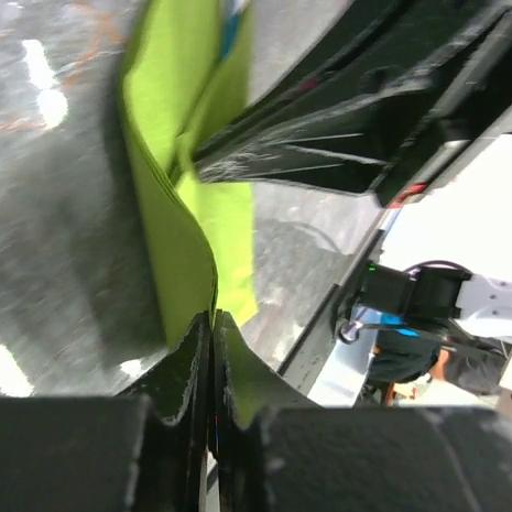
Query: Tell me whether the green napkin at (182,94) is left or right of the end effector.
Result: left
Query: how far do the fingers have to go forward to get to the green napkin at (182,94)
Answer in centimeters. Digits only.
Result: 8.3
